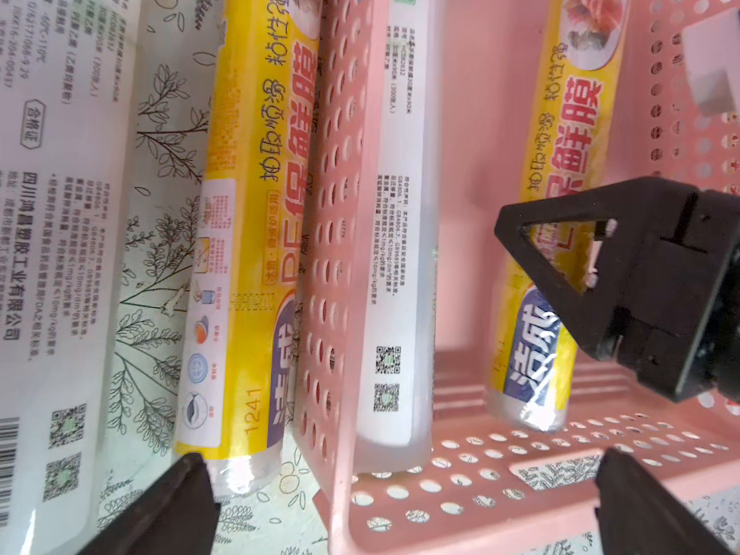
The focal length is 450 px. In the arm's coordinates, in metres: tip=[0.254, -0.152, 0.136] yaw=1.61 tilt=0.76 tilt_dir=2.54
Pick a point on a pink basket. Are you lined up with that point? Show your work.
Pink basket: pixel (416, 524)
Going straight down, the gripper lands at: (342, 412)
Gap right in the picture ≈ 0.030 m
Gap up in the picture ≈ -0.041 m
Picture right, in the arm's axes = (cos(yaw), sin(yaw)) = (cos(1.61), sin(1.61)) = (-0.039, 0.999)
Picture up, in the arm's axes = (-sin(yaw), cos(yaw)) = (-0.999, -0.039)
Move = gap right × picture right + gap up × picture up = 0.030 × (-0.039, 0.999) + (-0.041) × (-0.999, -0.039) = (0.040, 0.032) m
New position = tip + move = (0.254, -0.152) + (0.040, 0.032) = (0.294, -0.120) m
Length of the move = √(0.040² + 0.032²) = 0.051 m
Lined up (within 0.02 m)? 0.051 ≥ 0.02, so no
